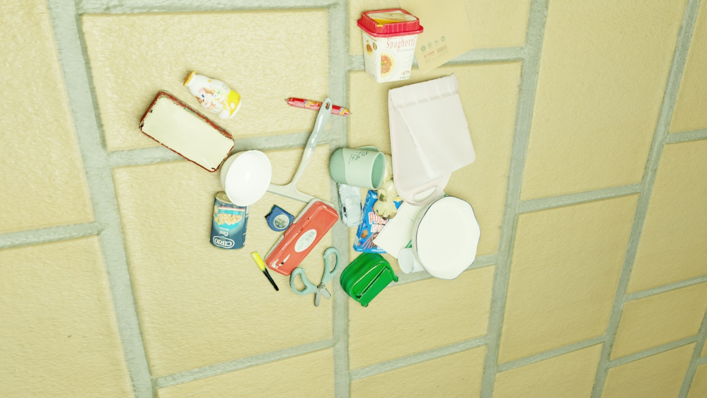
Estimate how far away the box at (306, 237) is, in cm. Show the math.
Edge pixels: (328, 204), (272, 270)
True span ≈ 20.0 cm
Span in the image = √((328 − 272)² + (270 − 204)²) = 87 px
Focal length ≈ 510 px
Distance from the camera = focal length × true span / span in the image = 510 × 20.0 / 87 = 117.2 cm
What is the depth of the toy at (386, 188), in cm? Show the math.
Edge pixels: (390, 156), (377, 214)
True span ≈ 14.0 cm
Span in the image = √((390 − 377)² + (214 − 156)²) = 59 px
Distance from the camera = focal length × true span / span in the image = 510 × 14.0 / 59 = 121.0 cm
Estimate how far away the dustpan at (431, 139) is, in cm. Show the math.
Edge pixels: (431, 80), (431, 201)
True span ≈ 28.1 cm
Span in the image = 201 − 80 = 121 px
Distance from the camera = focal length × true span / span in the image = 510 × 28.1 / 121 = 118.4 cm
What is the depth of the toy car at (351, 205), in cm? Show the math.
Edge pixels: (348, 185), (352, 227)
True span ≈ 10.0 cm
Span in the image = √((352 − 348)² + (227 − 185)²) = 42 px
Distance from the camera = focal length × true span / span in the image = 510 × 10.0 / 42 = 121.4 cm
